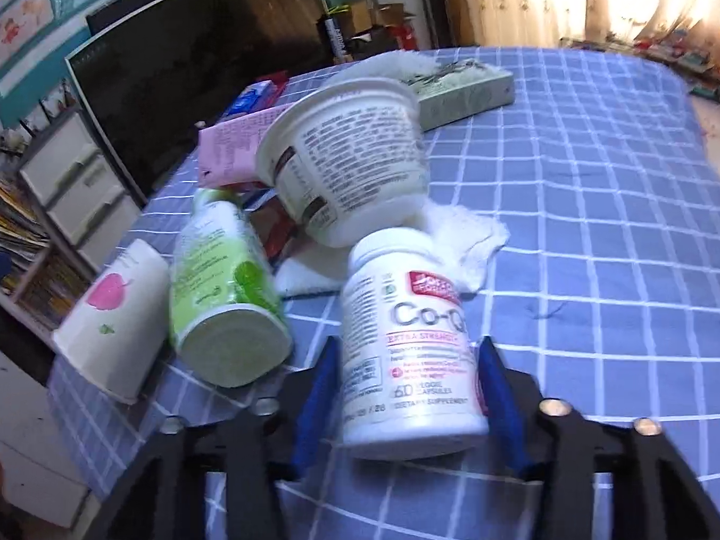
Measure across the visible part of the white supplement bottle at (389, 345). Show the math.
Actual size ≈ 4.1 cm
Edge pixels: (341, 353), (467, 334)
Size in pixels = √((467 - 341)² + (353 - 334)²) = 127 px
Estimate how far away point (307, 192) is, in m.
0.122
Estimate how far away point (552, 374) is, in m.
0.118
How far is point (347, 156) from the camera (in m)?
0.115
